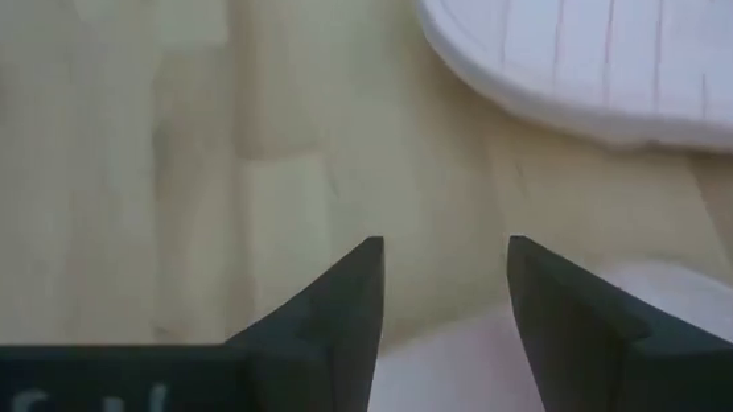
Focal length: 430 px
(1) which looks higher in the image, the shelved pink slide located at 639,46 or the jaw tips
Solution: The shelved pink slide located at 639,46
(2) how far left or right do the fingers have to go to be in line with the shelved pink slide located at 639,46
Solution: Right by 8.8 cm
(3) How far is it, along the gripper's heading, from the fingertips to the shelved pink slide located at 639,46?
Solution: Approx. 9.9 cm
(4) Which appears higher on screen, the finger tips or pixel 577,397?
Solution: The finger tips
